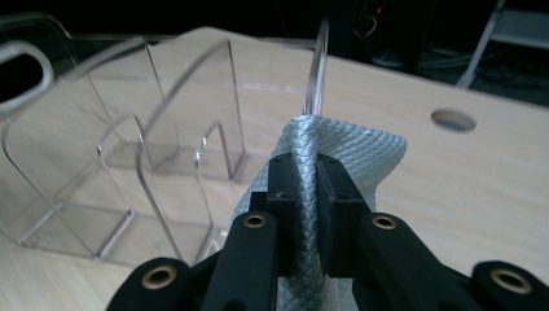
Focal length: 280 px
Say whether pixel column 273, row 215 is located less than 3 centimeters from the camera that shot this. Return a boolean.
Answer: False
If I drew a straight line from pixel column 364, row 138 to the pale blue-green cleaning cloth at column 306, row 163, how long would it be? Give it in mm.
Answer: About 28 millimeters
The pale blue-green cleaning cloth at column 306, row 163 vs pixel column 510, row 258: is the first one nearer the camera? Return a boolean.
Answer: True
